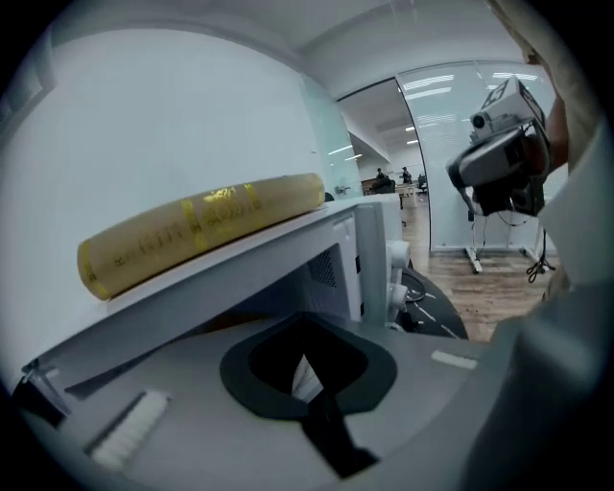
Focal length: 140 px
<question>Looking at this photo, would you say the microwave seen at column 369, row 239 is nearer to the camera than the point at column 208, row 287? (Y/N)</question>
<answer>N.</answer>
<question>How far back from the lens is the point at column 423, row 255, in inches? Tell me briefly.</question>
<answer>The depth of the point at column 423, row 255 is 61.2 inches.</answer>
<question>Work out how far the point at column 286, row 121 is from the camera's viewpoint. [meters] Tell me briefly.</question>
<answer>The camera is separated from the point at column 286, row 121 by 0.889 meters.</answer>
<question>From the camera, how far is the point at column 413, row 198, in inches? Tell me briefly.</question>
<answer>Looking through the camera, the point at column 413, row 198 is about 142.8 inches away.</answer>
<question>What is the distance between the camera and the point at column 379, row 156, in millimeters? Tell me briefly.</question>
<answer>The point at column 379, row 156 is at a depth of 3657 millimeters.</answer>
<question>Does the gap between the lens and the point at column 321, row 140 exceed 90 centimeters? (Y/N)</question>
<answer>Y.</answer>
